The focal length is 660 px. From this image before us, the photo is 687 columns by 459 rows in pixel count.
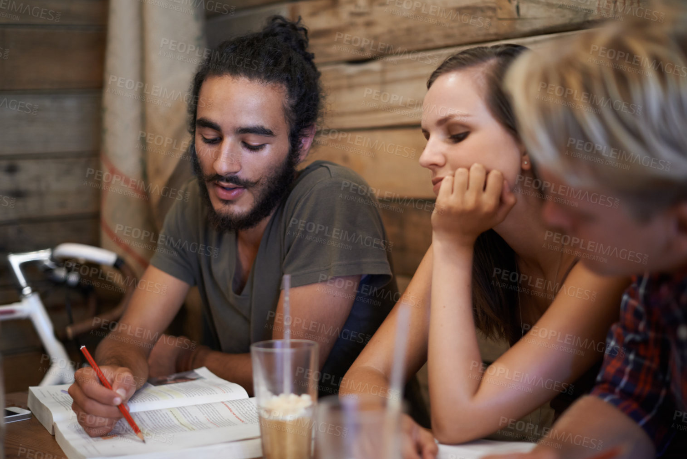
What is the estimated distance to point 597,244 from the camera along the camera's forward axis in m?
0.71

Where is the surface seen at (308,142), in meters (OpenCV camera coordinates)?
(-0.09, -0.21, 1.62)

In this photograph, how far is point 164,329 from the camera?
1530mm

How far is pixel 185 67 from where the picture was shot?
1.97m

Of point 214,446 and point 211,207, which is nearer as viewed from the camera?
point 214,446

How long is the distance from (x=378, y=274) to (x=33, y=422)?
0.69 m

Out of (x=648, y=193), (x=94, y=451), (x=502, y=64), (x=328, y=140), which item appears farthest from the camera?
(x=328, y=140)

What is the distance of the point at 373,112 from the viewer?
179 cm

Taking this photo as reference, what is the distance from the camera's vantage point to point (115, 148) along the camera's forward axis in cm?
201

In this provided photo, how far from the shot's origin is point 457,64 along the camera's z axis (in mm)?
1135

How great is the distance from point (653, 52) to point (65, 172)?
1969mm

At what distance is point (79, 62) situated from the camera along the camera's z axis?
2170 millimetres

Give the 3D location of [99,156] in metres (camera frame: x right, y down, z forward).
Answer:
(-0.83, -0.25, 2.23)

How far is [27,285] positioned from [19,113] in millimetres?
570

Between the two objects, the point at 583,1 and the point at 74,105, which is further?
the point at 74,105

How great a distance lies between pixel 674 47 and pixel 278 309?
0.88 metres

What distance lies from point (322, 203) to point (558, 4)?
636mm

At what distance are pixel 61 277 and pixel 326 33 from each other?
1085 millimetres

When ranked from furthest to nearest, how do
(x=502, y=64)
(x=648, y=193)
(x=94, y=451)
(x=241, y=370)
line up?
(x=241, y=370)
(x=502, y=64)
(x=94, y=451)
(x=648, y=193)

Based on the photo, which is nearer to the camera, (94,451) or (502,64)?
(94,451)

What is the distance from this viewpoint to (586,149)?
664 millimetres

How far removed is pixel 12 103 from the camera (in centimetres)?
210

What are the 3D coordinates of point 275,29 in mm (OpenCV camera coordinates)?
(-163, -478, 1592)
